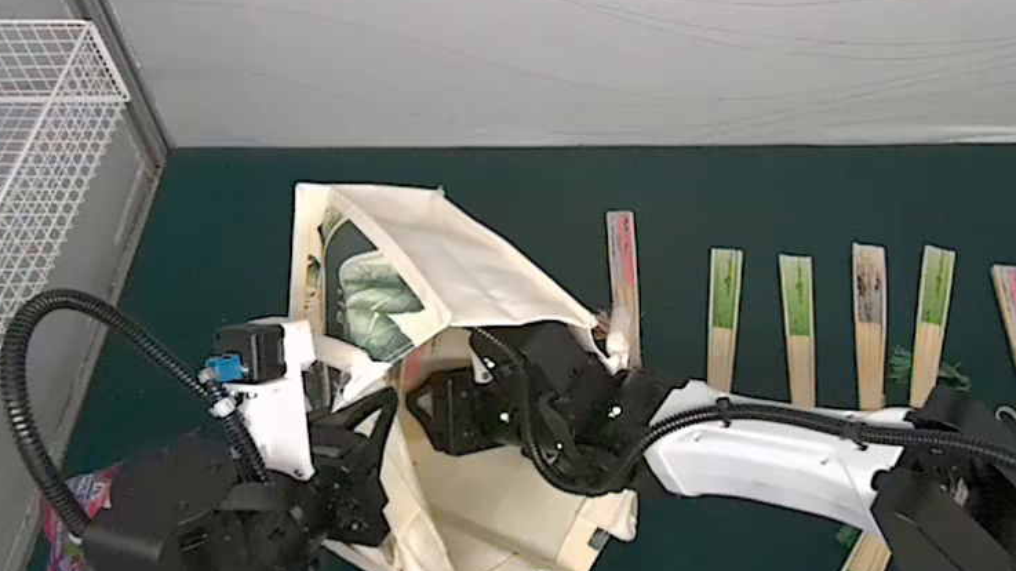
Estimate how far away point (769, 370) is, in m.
1.038
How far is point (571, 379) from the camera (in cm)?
71.2
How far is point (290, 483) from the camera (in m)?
0.581
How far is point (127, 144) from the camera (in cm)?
122.4
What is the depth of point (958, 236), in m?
1.159
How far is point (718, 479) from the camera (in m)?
0.630
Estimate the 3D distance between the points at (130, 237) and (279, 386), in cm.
72.4
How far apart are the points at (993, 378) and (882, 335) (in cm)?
11.6
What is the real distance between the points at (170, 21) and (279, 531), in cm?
75.3
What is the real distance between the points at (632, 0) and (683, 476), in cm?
61.4
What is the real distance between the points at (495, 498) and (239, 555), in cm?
34.9
